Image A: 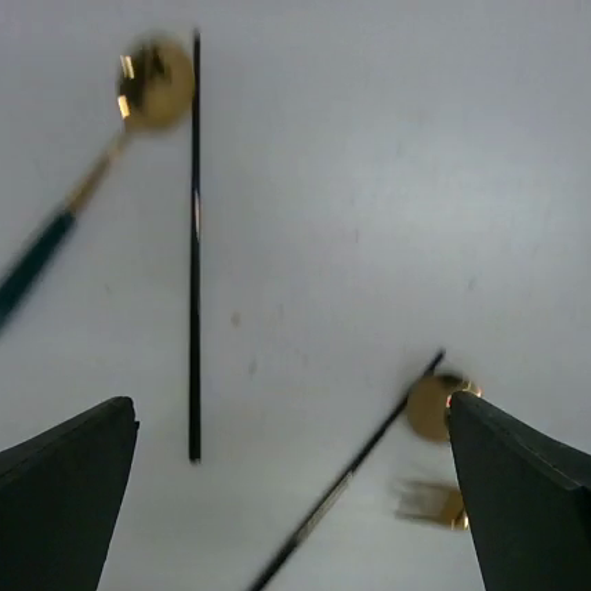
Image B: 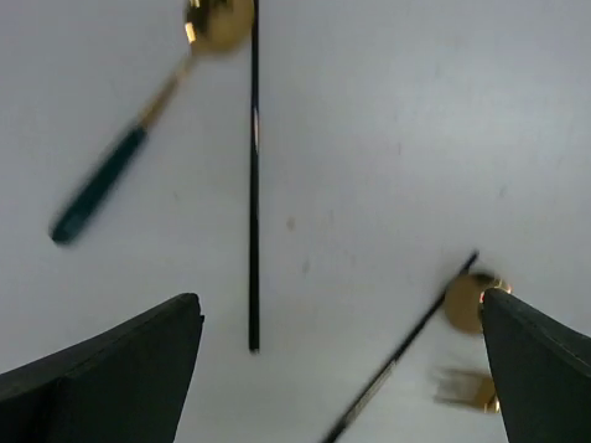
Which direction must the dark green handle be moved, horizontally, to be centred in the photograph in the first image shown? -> right
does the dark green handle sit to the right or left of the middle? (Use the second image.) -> left
